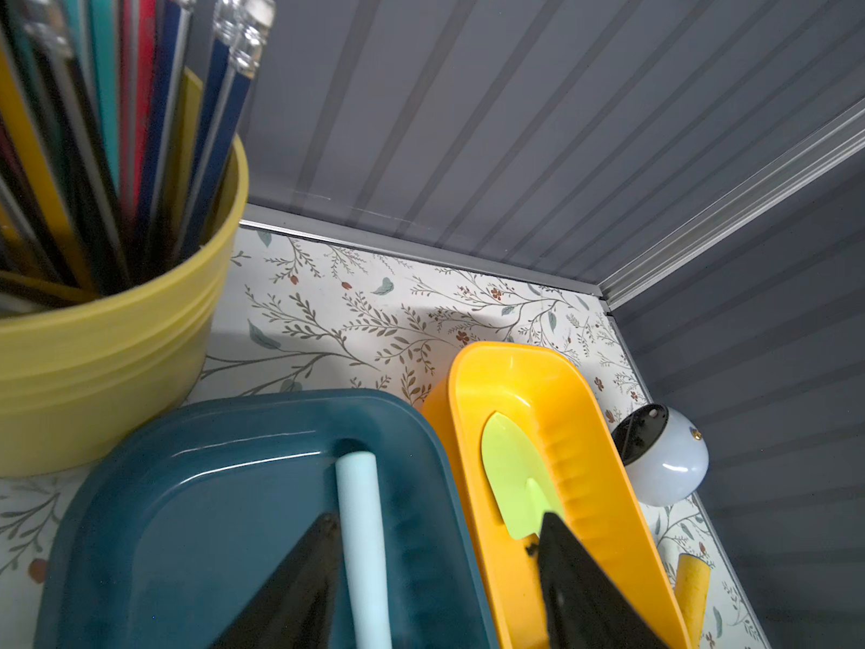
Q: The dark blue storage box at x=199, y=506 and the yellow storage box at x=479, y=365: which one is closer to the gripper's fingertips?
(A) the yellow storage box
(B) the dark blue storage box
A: (B) the dark blue storage box
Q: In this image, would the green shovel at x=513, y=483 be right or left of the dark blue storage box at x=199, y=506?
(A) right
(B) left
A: (A) right
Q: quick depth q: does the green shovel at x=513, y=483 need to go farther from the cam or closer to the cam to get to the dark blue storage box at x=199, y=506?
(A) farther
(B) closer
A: (B) closer
